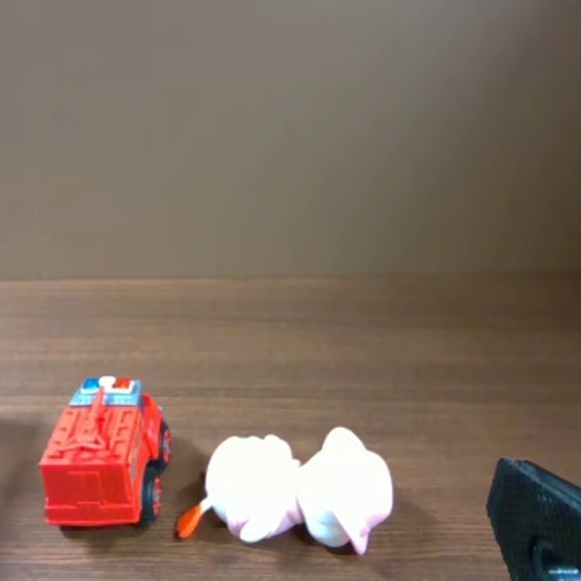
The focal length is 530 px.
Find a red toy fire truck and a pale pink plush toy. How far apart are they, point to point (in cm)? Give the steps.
Red toy fire truck: at (108, 446), depth ≈ 27.8 cm
Pale pink plush toy: at (270, 493), depth ≈ 29.0 cm
Gap in the image plane ≈ 9.1 cm
Depth gap = 29.0 - 27.8 = 1.2 cm
Distance = √(gap in the image plane² + depth gap²) = √(9.1² + 1.2²) = 9.2 cm
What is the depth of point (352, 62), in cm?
54.9
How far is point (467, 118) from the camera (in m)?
0.58
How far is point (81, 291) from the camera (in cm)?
60.9
